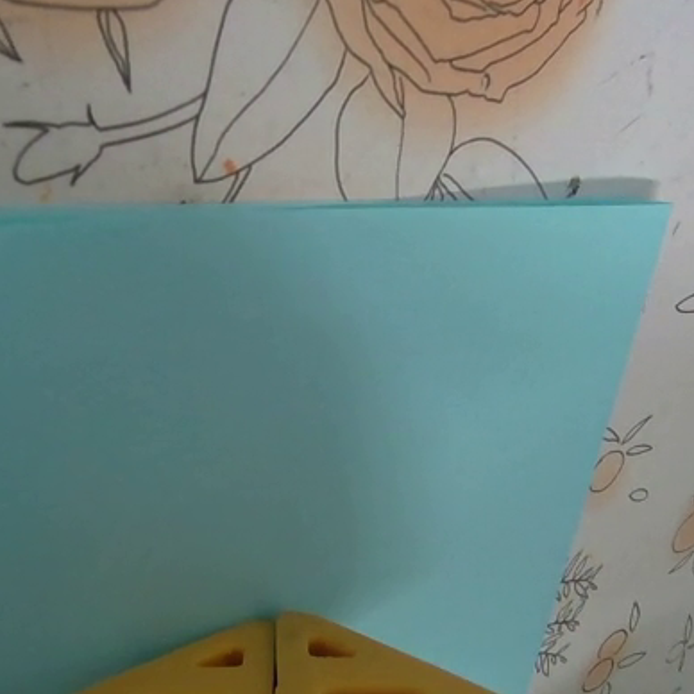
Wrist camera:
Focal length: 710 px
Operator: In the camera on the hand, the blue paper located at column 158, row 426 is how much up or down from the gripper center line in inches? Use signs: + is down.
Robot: -1.5
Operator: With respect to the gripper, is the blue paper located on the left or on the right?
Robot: left
